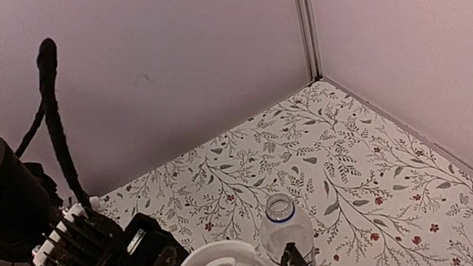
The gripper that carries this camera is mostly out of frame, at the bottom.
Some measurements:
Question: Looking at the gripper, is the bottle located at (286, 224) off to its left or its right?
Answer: Confirmed: right.

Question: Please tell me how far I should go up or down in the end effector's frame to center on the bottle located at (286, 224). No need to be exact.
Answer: Move 0.16 meters down.

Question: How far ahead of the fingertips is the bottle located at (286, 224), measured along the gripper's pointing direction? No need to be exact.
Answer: 0.15 meters ahead.

